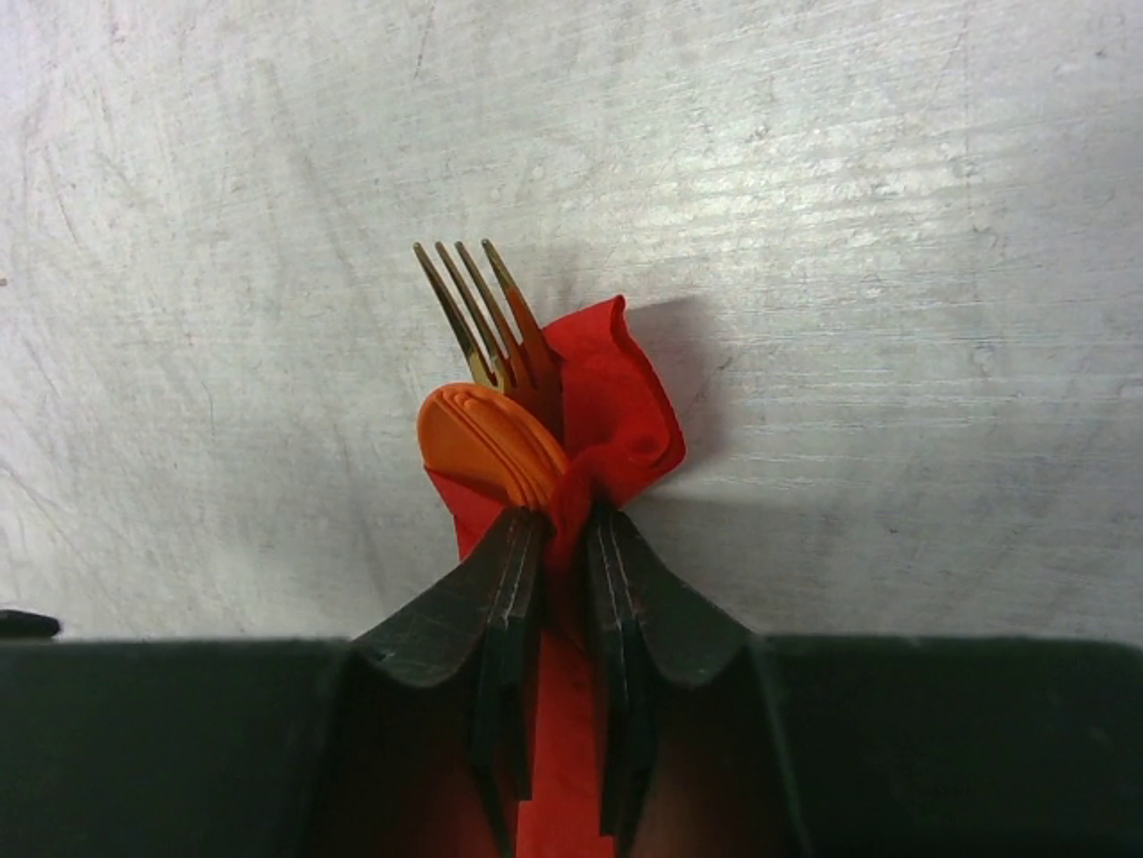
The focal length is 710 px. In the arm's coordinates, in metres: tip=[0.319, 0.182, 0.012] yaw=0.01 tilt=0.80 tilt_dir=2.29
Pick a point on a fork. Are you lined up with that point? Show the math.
Fork: at (518, 367)
Going straight down, the gripper lands at: (583, 498)
Error right in the image ≈ -0.008 m
Error up in the image ≈ 0.031 m
Image right, in the arm's axes = (cos(yaw), sin(yaw)) = (cos(0.01), sin(0.01)) = (1.000, 0.010)
Image up, in the arm's axes = (-sin(yaw), cos(yaw)) = (-0.010, 1.000)
Move = error right * image right + error up * image up = -0.008 * (1.000, 0.010) + 0.031 * (-0.010, 1.000) = (-0.008, 0.031) m
Goal = tip + move = (0.319, 0.182) + (-0.008, 0.031) = (0.311, 0.213) m
Distance to move = sqrt((-0.008)^2 + 0.031^2) = 0.032 m
Lined up (within 0.02 m)? 0.032 >= 0.02, so no
